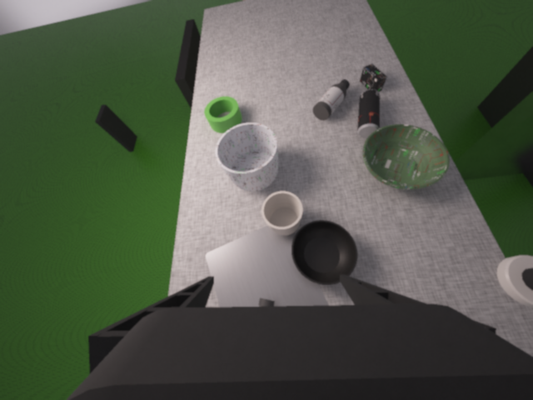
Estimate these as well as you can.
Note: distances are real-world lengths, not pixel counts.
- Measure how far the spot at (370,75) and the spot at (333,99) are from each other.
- 146 mm
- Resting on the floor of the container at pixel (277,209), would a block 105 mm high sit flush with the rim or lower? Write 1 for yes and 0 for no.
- 0
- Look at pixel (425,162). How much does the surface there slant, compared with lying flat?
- 42 degrees
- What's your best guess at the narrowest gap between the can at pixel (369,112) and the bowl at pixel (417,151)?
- 12 mm
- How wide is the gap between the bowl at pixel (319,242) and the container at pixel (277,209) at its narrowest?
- 9 mm
